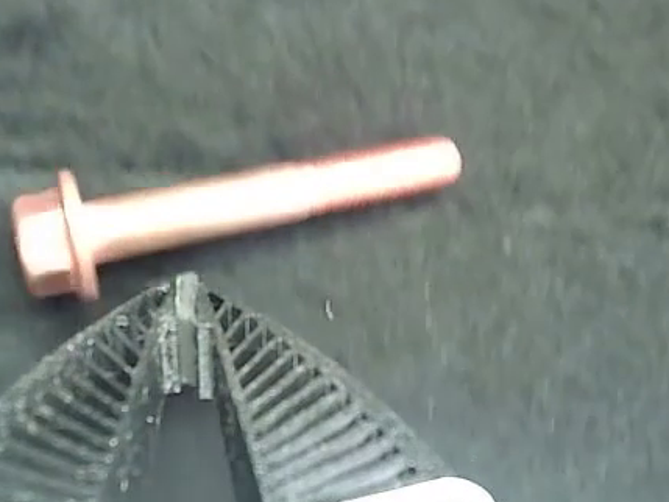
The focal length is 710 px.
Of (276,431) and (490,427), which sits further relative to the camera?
(490,427)

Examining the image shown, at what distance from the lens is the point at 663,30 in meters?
0.145

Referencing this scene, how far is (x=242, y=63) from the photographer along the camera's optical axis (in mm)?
116

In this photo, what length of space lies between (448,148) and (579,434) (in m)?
0.062

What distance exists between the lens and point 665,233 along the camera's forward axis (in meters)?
0.150

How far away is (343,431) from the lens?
0.090m

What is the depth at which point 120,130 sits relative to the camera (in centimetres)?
11.2

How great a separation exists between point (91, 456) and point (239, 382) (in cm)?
2.2

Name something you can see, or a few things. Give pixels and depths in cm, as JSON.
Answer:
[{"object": "copper bolt", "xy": [223, 209], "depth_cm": 11.6}]

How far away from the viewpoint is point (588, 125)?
0.142 meters

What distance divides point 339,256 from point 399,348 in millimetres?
21

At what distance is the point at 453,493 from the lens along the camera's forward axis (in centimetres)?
8.1

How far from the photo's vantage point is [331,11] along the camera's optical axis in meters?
0.120

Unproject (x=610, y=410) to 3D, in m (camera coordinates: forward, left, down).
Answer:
(0.148, -0.053, 0.031)

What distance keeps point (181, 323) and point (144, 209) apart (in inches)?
0.76

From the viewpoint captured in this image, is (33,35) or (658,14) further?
(658,14)

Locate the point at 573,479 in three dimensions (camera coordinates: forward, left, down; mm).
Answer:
(146, -45, 44)
